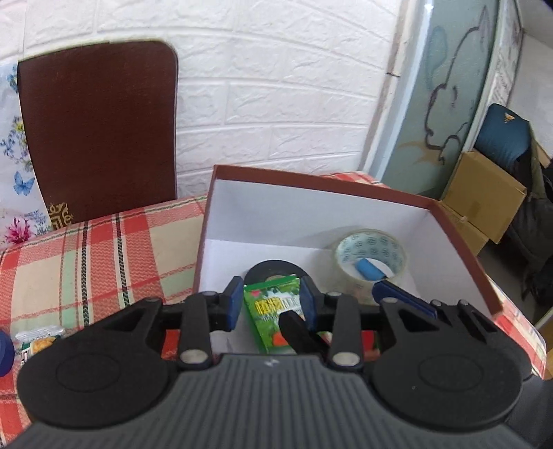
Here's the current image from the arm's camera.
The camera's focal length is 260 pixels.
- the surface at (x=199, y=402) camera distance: 2 inches.
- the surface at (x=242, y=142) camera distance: 16 inches.
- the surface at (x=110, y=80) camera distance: 9 inches.
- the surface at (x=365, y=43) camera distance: 16 inches.
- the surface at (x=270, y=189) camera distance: 10 inches.
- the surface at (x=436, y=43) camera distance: 19 inches.
